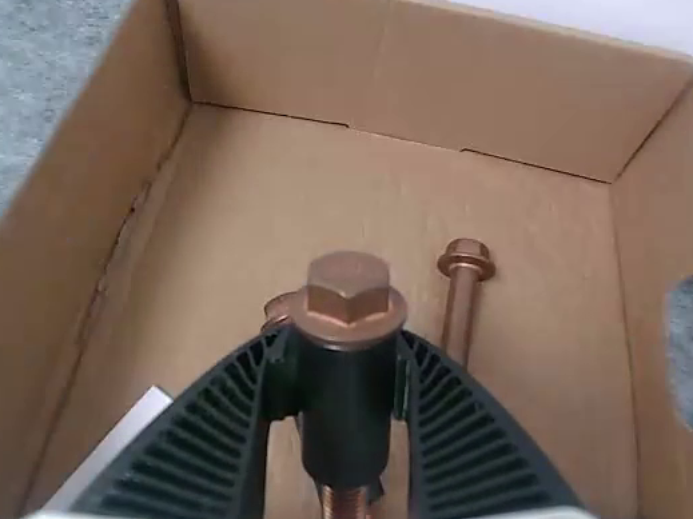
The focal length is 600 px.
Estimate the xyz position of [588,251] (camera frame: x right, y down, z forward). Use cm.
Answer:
(9.9, -0.3, 24.3)

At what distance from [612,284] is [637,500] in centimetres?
8.1

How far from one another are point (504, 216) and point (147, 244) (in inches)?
5.48

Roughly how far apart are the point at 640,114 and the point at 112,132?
0.19 metres

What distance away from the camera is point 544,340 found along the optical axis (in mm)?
221

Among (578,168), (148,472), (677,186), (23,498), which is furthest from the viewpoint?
(578,168)

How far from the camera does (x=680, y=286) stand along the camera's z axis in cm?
19.5

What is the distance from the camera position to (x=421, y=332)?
0.22 meters

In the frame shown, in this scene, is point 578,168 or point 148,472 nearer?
point 148,472

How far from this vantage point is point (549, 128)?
23.4 centimetres

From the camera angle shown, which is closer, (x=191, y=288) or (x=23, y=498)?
(x=23, y=498)

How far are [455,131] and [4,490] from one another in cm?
19.2

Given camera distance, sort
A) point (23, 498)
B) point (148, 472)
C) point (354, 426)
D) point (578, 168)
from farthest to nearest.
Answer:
1. point (578, 168)
2. point (23, 498)
3. point (354, 426)
4. point (148, 472)

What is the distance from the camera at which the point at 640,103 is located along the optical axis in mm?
216

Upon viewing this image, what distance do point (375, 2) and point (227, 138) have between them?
8.2cm

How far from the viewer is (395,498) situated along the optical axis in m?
0.19

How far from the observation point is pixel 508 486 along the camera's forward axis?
3.39 inches

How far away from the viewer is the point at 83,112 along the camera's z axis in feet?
0.57

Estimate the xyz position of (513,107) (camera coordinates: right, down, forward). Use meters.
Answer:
(0.065, -0.059, 0.229)

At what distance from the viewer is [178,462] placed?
89mm

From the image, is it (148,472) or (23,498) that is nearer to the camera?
(148,472)

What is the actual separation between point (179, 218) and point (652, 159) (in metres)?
0.18

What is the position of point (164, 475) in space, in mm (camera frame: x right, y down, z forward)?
(-25, 30, 86)
